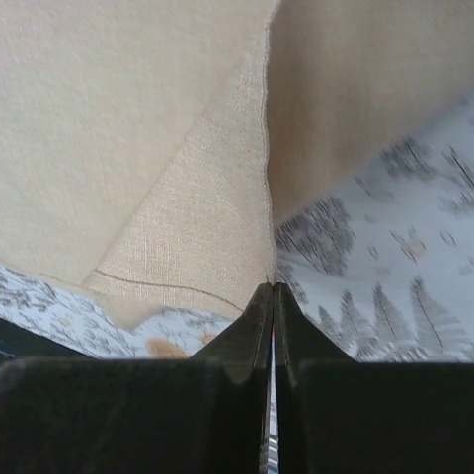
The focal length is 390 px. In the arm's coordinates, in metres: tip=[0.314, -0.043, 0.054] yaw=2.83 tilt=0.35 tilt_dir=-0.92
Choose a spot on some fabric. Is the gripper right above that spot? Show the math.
Fabric: pixel (118, 120)
Going straight down, the gripper lands at: (303, 222)
Gap right in the picture: about -0.089 m
Gap up in the picture: about 0.041 m
Picture right, in the arm's axes = (cos(yaw), sin(yaw)) = (cos(2.83), sin(2.83)) = (-0.952, 0.307)
Picture up, in the arm's axes = (-sin(yaw), cos(yaw)) = (-0.307, -0.952)
Move = gap right * picture right + gap up * picture up = -0.089 * (-0.952, 0.307) + 0.041 * (-0.307, -0.952) = (0.072, -0.066) m
Target = tip + move = (0.314, -0.043) + (0.072, -0.066) = (0.386, -0.109) m
Length of the move = sqrt(0.072^2 + (-0.066)^2) = 0.098 m
Lined up (within 0.02 m)? 0.098 >= 0.02, so no
